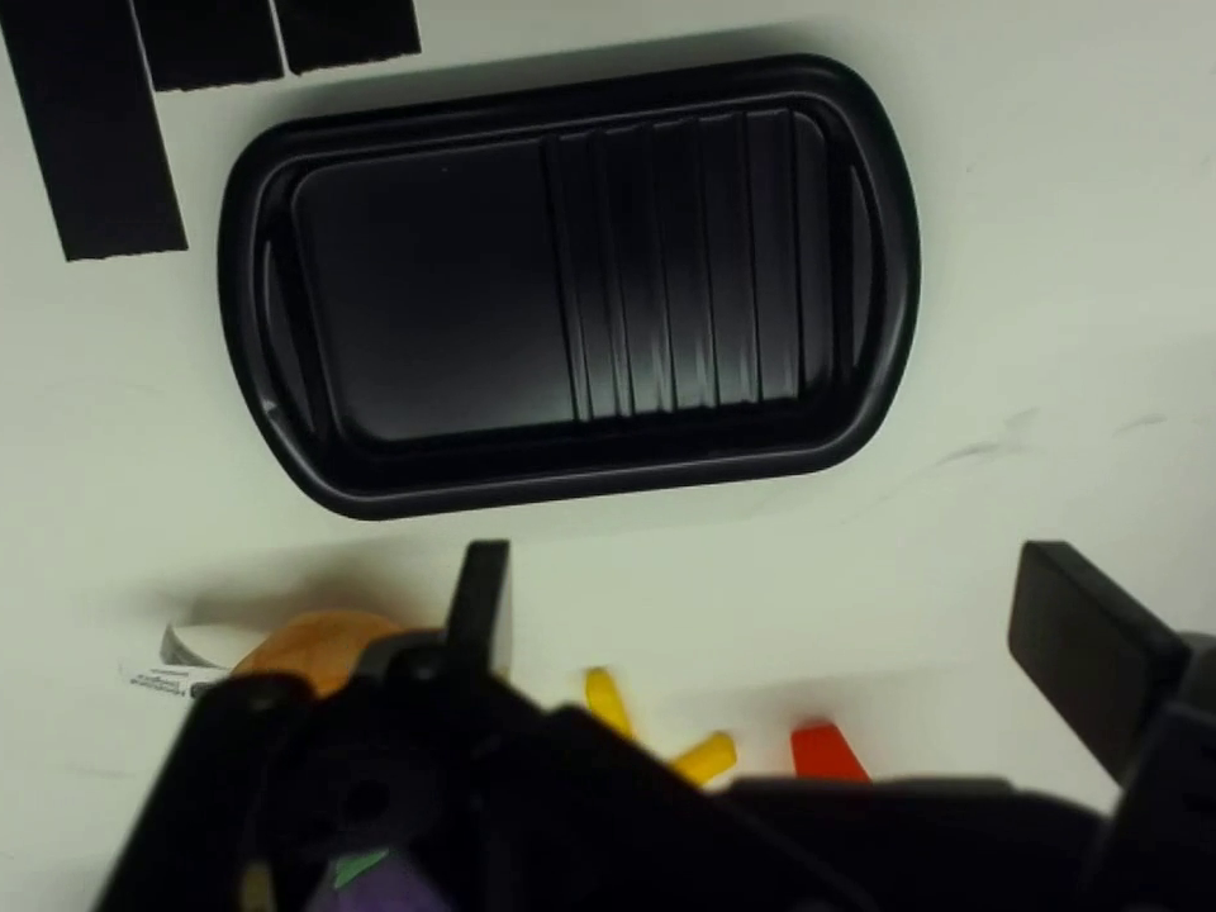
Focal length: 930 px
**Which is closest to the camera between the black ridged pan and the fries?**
The black ridged pan.

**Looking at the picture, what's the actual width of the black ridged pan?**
154 millimetres.

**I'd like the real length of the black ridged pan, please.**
258 millimetres.

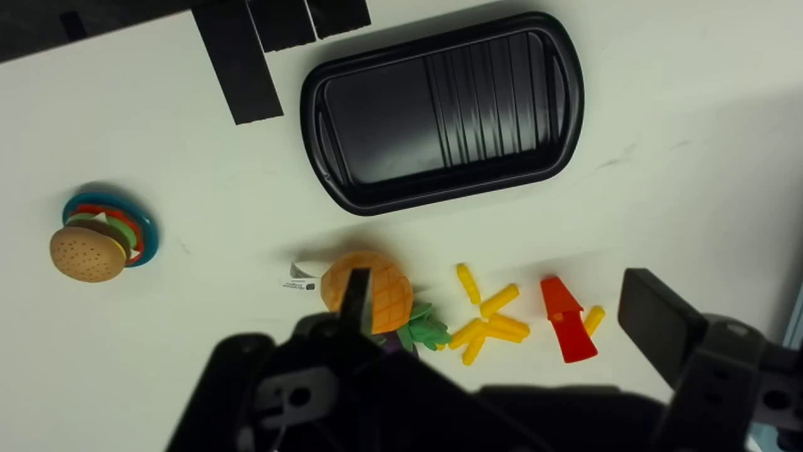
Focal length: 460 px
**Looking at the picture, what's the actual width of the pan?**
152 millimetres.

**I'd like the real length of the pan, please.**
257 millimetres.

